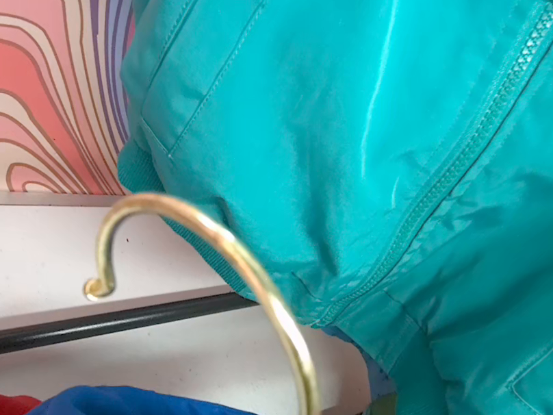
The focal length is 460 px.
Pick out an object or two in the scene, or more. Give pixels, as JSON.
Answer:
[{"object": "brass hanger hook", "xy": [272, 297]}]

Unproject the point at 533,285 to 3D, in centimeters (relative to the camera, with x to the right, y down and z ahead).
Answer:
(12.9, 3.8, 23.9)

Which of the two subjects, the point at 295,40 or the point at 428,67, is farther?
the point at 428,67

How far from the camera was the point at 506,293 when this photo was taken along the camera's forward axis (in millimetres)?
249

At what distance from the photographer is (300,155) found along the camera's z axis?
0.221 m

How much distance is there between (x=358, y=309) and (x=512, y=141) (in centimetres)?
13.1

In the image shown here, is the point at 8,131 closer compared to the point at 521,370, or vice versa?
the point at 521,370

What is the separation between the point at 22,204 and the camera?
0.513m

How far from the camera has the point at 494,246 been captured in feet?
0.849

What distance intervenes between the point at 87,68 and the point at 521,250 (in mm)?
423

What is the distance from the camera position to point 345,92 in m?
0.204

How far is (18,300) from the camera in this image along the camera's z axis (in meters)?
0.418

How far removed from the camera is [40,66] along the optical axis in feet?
1.492

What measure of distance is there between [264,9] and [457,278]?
0.577ft

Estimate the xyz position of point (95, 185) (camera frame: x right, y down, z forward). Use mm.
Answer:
(-227, -24, 566)

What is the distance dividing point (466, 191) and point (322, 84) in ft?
0.324

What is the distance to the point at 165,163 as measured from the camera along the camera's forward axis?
0.223 m

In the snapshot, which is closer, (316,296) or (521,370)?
(521,370)
